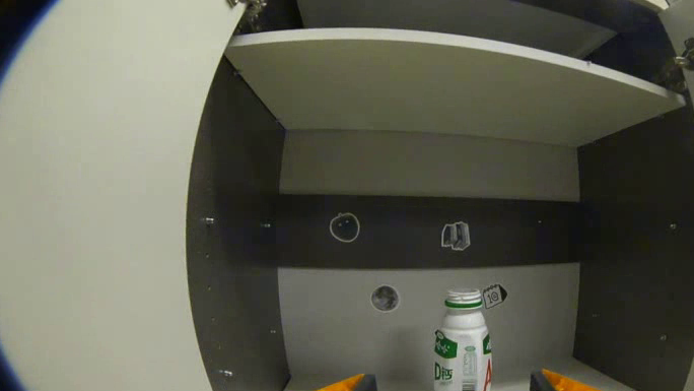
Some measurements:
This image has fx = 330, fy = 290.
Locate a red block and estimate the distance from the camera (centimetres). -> not visible
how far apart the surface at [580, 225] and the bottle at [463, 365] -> about 34.9cm
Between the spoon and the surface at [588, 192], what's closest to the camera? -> not in this picture
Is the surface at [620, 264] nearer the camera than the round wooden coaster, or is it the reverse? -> not in frame
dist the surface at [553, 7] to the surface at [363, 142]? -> about 35.7cm
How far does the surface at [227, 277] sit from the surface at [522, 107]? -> about 39.5cm
